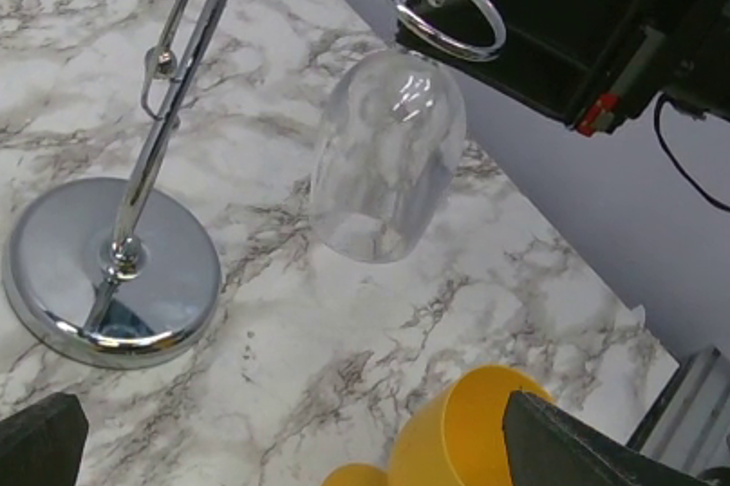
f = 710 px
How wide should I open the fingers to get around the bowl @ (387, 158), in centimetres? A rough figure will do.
7 cm
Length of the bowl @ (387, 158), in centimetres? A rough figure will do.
10 cm
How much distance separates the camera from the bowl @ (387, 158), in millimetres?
321 mm
